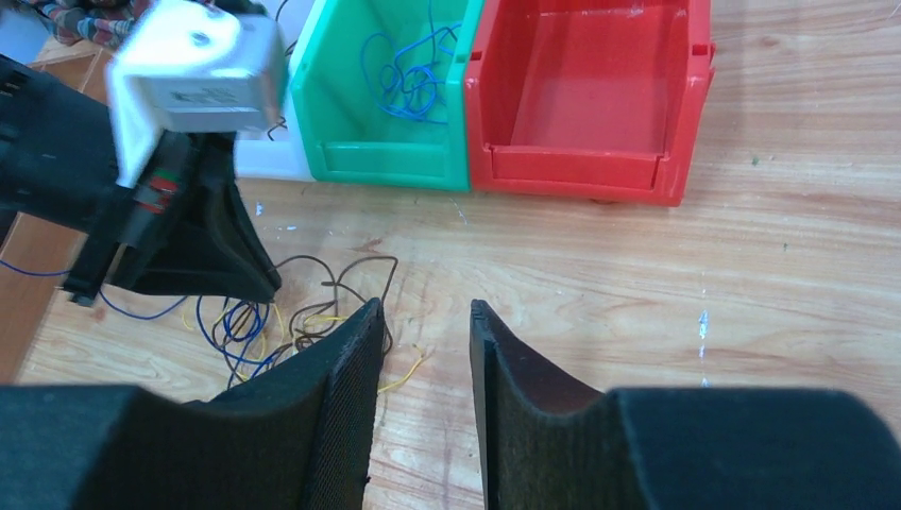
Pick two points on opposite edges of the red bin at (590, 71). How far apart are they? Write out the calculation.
Real size ≈ 11.9 cm
Edge pixels: (466, 103), (703, 103)
Apparent size = 703 − 466 = 237 px
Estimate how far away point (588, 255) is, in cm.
27.7
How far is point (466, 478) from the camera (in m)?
0.252
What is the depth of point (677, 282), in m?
0.255
